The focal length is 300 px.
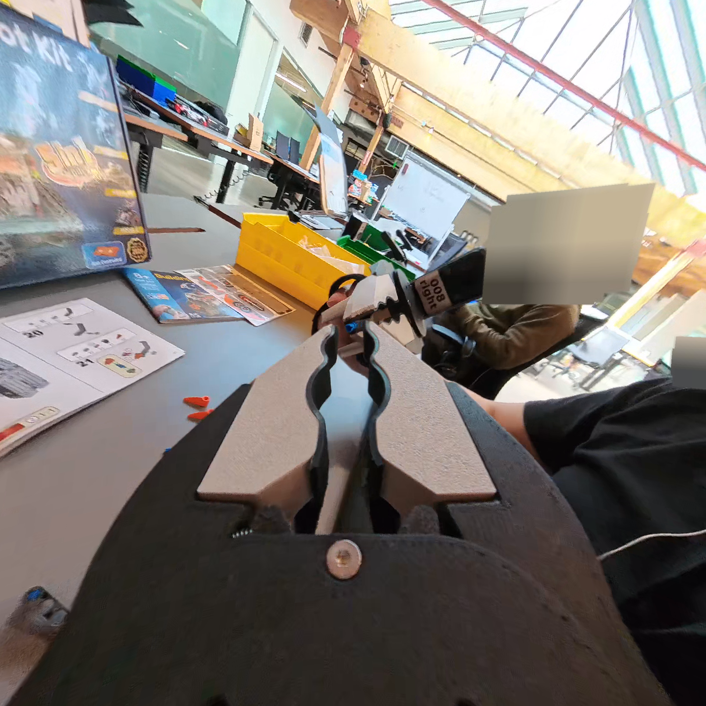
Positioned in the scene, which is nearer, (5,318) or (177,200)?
(5,318)

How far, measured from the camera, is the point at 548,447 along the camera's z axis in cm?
38.3

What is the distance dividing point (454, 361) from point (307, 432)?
1.214m

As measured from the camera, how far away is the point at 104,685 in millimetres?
38

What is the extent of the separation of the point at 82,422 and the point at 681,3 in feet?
25.463

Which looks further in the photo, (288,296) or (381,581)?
(288,296)

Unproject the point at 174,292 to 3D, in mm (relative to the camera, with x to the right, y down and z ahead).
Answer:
(-257, -87, 426)

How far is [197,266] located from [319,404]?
1.748 ft

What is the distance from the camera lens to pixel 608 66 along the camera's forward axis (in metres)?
4.894

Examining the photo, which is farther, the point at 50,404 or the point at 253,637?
the point at 50,404

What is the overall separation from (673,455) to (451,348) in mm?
1003

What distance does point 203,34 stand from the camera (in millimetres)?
4286

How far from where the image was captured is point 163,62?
398.6 centimetres

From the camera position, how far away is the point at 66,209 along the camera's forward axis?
0.308 metres

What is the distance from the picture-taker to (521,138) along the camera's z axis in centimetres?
498.2

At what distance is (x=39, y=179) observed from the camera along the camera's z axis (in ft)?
0.928

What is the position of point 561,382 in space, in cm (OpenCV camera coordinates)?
(299.9, 42.1, 426.5)

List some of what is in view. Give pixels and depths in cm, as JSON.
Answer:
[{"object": "blue pin", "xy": [351, 326], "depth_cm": 18.6}]
